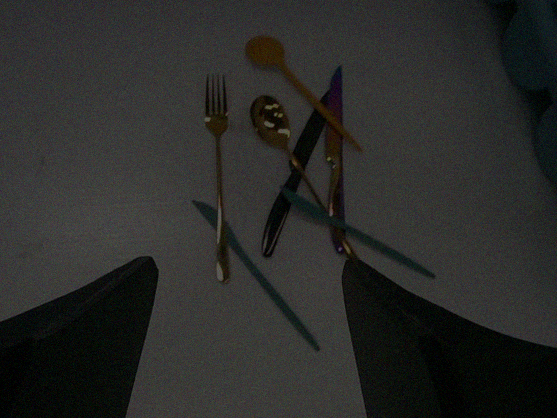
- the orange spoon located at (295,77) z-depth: 45.7cm
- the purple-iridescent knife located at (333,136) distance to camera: 44.5cm
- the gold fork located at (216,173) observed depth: 41.3cm
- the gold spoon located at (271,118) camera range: 41.9cm
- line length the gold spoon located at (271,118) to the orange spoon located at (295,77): 7.2cm
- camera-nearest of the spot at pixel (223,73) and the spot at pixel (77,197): the spot at pixel (77,197)
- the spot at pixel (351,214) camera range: 43.0cm
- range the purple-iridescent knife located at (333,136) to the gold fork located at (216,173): 13.4cm
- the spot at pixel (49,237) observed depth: 36.7cm
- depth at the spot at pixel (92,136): 39.8cm
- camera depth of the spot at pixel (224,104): 43.2cm
